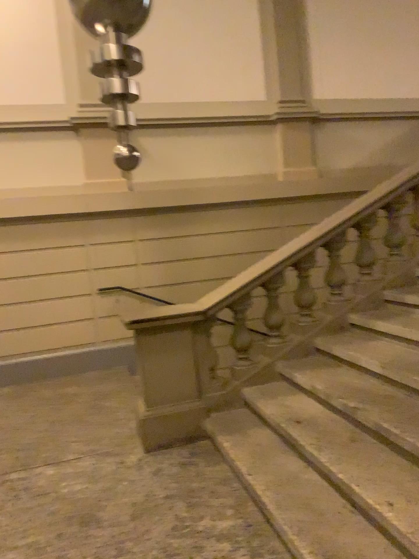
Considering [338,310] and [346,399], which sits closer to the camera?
[346,399]

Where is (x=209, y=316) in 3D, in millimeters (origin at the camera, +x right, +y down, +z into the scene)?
(7, 327, 3502)

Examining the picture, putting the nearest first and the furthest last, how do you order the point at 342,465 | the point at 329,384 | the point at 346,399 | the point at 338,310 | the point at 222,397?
1. the point at 342,465
2. the point at 346,399
3. the point at 329,384
4. the point at 222,397
5. the point at 338,310

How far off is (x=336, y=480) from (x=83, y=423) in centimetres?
239

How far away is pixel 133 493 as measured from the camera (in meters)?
2.74

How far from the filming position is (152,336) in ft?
11.0

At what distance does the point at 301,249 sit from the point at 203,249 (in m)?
0.79

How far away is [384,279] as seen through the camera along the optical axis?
394cm

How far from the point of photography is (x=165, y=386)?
340cm

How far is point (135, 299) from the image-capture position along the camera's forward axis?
12.0 ft

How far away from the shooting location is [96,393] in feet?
15.2

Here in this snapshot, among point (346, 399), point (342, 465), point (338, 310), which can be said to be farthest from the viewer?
point (338, 310)

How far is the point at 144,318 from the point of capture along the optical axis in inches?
131

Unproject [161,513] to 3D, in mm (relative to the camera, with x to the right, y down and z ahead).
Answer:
(-256, 1303, 2521)

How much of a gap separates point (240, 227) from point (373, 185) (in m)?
1.17

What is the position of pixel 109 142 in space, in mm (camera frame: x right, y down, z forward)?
(-686, -906, 3199)

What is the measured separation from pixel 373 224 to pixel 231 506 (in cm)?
258

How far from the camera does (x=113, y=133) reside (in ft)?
10.6

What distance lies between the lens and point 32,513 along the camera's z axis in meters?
2.65

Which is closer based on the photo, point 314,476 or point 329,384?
point 314,476

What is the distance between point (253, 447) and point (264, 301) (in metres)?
1.20

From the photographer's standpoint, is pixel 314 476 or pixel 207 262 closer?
pixel 314 476

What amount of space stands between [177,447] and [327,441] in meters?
1.18
